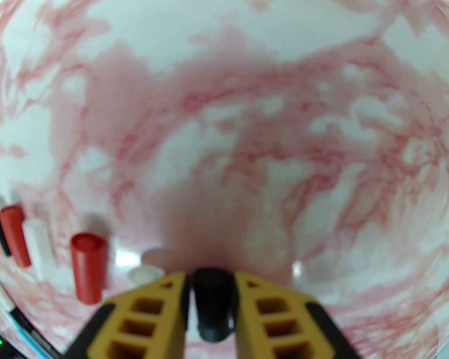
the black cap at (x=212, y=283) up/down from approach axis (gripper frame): up by 8mm
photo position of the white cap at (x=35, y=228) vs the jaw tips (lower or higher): higher
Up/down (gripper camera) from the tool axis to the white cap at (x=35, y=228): up
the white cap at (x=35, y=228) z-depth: 94mm
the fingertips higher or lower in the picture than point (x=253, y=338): higher
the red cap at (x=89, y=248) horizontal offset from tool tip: left by 54mm
